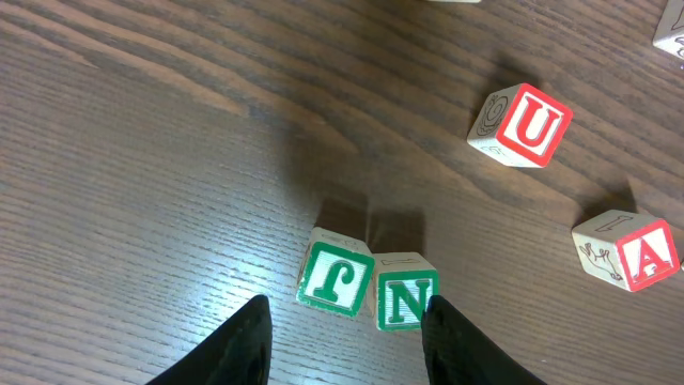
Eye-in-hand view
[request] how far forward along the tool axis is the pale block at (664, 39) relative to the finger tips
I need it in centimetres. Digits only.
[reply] 13.7
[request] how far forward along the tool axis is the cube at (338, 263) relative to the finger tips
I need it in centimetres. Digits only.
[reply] 5.6
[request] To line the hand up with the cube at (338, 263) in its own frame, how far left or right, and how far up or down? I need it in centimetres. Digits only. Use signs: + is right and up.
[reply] (-0.2, -2.5)
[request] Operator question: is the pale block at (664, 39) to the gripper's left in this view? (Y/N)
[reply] N
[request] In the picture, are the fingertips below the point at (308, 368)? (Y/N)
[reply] N
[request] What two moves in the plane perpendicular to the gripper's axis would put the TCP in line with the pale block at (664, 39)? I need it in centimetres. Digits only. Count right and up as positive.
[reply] (17.6, 6.5)
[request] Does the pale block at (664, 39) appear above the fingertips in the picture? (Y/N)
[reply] Y
